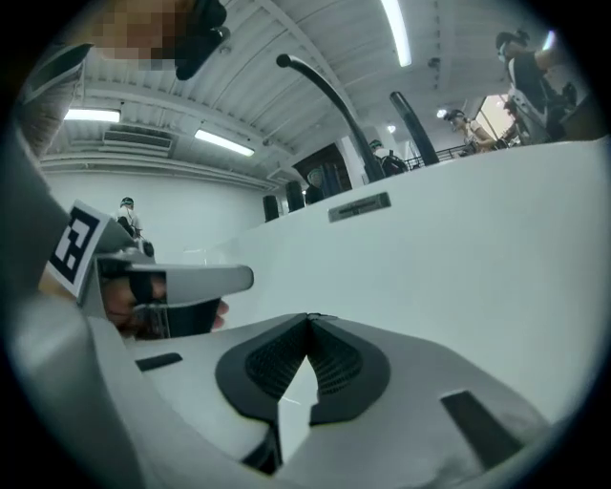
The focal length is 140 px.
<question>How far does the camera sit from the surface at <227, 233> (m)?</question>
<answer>3.23</answer>
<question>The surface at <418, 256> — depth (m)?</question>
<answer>0.18</answer>
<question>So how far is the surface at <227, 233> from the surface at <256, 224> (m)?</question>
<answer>0.92</answer>
